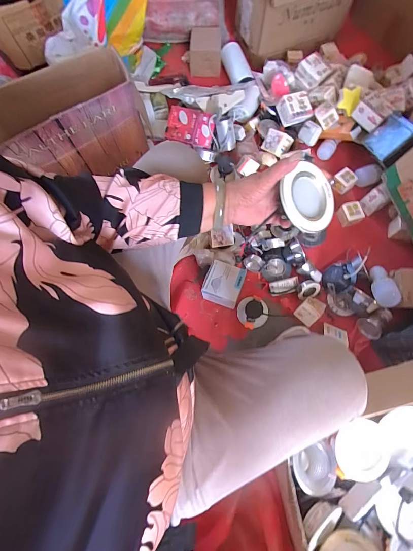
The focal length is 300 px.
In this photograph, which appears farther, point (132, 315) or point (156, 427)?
point (132, 315)

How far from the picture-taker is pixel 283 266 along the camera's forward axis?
2.932ft

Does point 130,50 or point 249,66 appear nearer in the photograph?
point 249,66

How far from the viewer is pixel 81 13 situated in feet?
3.643

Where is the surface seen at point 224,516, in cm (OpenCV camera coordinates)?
(4.0, 54.2, 68.0)

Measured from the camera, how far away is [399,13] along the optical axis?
1023 mm

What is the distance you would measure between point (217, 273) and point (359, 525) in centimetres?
58.3

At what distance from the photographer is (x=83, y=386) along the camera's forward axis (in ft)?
0.771

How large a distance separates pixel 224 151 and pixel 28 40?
81.3 cm

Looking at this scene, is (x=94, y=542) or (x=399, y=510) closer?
(x=94, y=542)

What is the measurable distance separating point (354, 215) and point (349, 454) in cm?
63.4

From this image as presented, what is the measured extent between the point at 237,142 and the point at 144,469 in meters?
0.997

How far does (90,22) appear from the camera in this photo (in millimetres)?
1124

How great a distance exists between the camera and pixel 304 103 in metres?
0.946

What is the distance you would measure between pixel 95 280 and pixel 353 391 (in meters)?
0.316

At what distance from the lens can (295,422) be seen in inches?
13.93

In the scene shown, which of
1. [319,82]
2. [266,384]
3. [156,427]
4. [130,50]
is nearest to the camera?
[156,427]

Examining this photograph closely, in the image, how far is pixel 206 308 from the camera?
34.70 inches

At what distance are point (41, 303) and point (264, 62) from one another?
3.833 ft

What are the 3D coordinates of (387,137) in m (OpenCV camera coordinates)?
(0.514, -0.391, 0.859)

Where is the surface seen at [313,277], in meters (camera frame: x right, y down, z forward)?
(0.309, 0.005, 0.872)

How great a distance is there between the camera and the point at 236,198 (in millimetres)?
422

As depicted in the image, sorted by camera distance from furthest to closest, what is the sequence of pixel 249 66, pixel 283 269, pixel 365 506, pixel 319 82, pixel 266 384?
1. pixel 249 66
2. pixel 319 82
3. pixel 283 269
4. pixel 365 506
5. pixel 266 384
